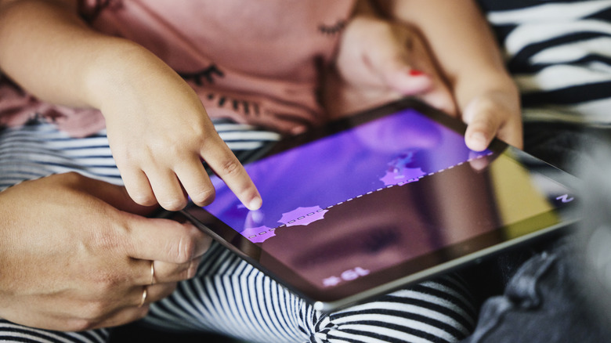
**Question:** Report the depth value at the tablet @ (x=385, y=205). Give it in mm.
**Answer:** The depth is 462 mm.

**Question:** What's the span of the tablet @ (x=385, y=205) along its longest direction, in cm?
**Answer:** Probably 22.0 cm.

